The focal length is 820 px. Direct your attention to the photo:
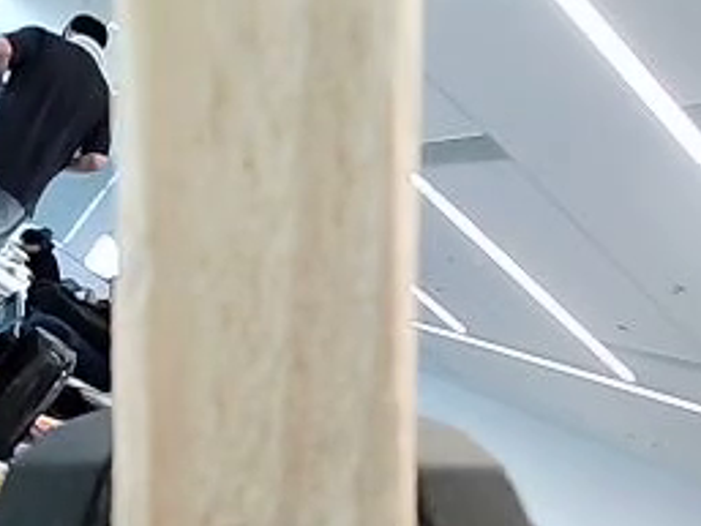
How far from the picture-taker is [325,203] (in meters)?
0.06

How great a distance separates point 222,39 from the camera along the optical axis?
6.3 cm

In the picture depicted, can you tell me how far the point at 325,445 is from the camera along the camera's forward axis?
6.0cm

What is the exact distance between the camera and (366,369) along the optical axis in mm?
62

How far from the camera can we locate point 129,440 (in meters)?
0.06

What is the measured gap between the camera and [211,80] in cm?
6.2

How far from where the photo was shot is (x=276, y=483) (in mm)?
59

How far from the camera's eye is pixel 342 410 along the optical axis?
61 millimetres
